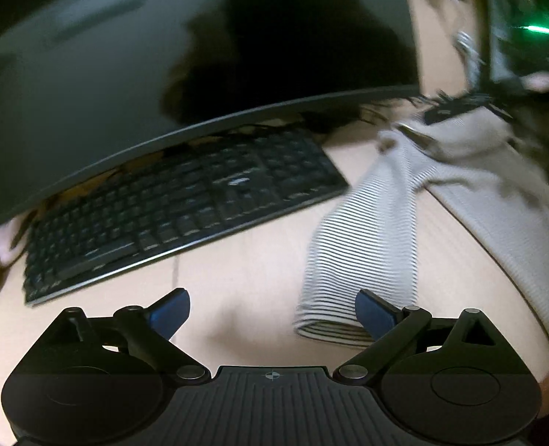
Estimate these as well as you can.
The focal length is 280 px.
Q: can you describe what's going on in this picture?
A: a black keyboard sits in front of a dark monitor on a pale table. a light garment with thin dark stripes is laid out to the right, with one sleeve reaching toward the camera. two black gripper fingers are spread apart at the bottom of the view.
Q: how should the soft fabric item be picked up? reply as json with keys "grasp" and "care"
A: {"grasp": "pinch a raised fold or the edge of the sleeve between the fingers", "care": "lift slowly so it doesn't snag or drag other things along"}
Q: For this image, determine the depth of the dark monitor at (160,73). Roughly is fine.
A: Around 27 centimeters
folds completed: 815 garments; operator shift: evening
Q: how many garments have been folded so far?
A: 815 garments have been folded so far.
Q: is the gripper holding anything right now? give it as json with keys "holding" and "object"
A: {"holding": false, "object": null}
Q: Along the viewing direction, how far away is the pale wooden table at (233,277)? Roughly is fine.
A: Around 28 centimeters
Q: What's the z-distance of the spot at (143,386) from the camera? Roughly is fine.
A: Around 5 centimeters
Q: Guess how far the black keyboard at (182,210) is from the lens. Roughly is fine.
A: Around 31 centimeters
